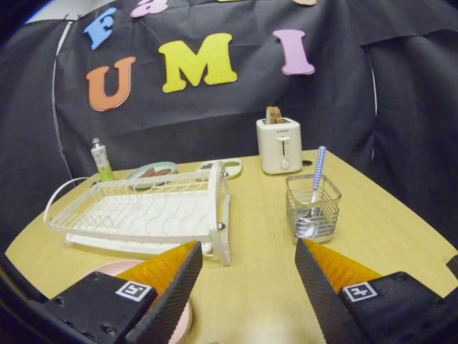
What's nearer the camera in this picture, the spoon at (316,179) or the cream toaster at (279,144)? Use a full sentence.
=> From the camera's viewpoint, the closer of the spoon at (316,179) and the cream toaster at (279,144) is the spoon.
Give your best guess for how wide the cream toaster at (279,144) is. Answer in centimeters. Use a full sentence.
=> The cream toaster at (279,144) measures 12.6 cm across.
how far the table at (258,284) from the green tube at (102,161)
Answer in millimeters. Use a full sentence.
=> A straight line from the table at (258,284) to the green tube at (102,161) would be 688 mm long.
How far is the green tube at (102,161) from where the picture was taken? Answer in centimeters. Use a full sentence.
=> Measured from the camera, the green tube at (102,161) is 55.7 cm away.
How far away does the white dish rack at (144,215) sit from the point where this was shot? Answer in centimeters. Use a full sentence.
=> In camera coordinates, the white dish rack at (144,215) has a depth of 38.7 cm.
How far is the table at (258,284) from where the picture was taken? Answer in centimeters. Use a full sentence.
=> The table at (258,284) has a depth from the camera of 22.2 cm.
